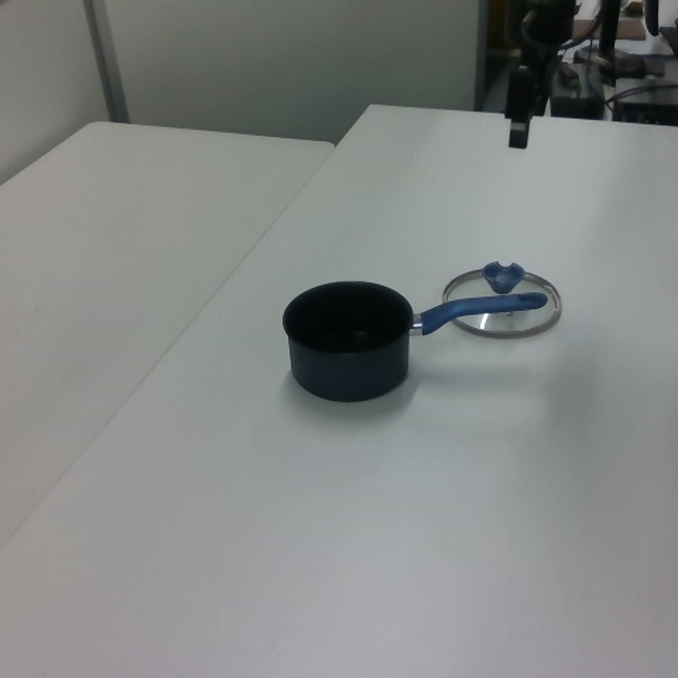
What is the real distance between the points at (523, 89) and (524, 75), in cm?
2.0
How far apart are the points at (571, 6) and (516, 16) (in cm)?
5.9
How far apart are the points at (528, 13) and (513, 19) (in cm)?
2.0
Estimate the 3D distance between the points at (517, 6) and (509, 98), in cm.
9.6
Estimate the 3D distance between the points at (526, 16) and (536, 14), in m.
0.015
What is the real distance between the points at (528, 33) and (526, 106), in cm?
7.8
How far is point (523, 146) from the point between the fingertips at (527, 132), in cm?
5.0
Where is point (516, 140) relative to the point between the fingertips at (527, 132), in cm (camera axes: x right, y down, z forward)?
-2.4, 2.1, -4.6
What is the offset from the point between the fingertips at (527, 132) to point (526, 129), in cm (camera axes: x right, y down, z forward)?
-1.5, 1.0, -5.4
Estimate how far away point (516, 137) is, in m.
1.002
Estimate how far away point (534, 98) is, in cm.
97.9
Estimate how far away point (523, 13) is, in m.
0.934
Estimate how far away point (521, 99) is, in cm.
95.5
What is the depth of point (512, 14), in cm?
94.9
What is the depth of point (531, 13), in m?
0.939
